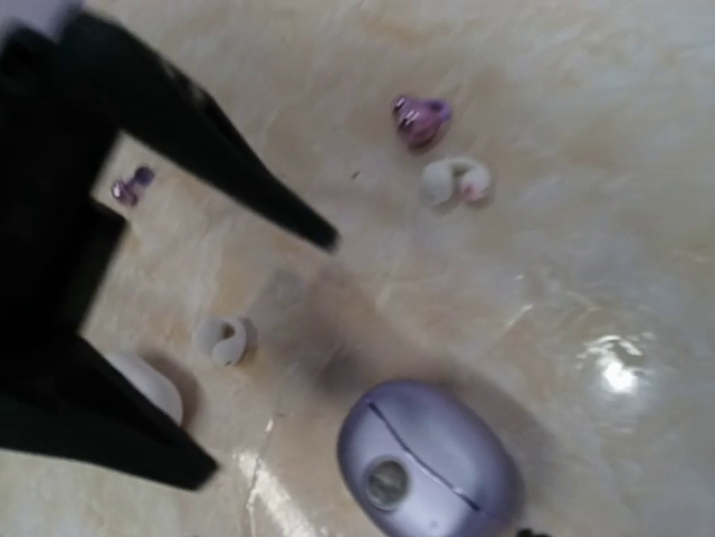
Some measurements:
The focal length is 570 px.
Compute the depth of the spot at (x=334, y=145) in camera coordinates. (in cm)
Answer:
It's 28 centimeters away.
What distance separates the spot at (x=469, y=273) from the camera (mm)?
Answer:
Around 216 millimeters.
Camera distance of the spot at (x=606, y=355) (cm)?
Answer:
Looks like 18 centimeters.
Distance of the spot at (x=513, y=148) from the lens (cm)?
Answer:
Roughly 23 centimeters from the viewpoint.
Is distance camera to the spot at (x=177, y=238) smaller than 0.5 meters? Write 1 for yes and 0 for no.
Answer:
1
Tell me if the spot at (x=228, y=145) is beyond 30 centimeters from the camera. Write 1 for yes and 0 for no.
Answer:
0
